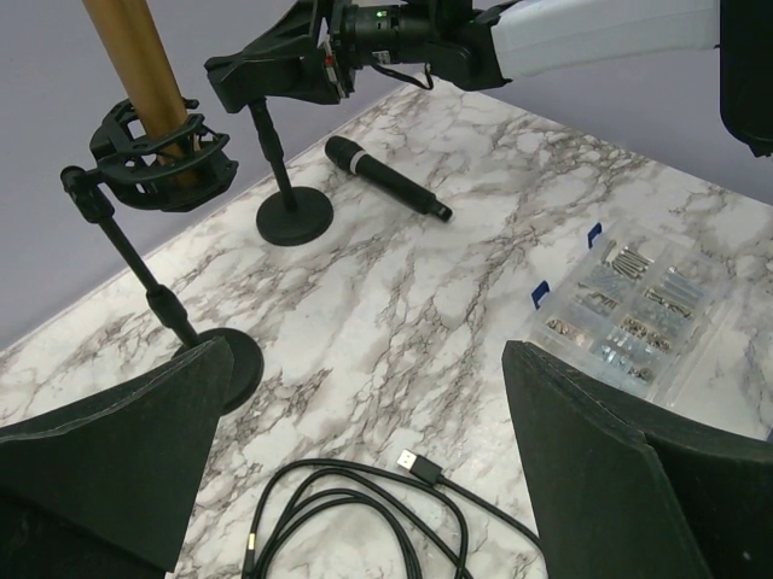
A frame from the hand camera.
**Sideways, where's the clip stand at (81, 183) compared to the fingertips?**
Left by 20.2 cm.

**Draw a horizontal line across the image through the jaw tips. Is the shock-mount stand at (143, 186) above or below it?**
Above.

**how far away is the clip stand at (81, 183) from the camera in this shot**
31.7 cm.

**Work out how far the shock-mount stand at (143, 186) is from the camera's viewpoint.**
32.1 cm.

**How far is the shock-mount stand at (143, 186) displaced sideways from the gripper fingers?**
Left by 16.2 cm.

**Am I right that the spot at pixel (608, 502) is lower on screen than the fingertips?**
Yes.

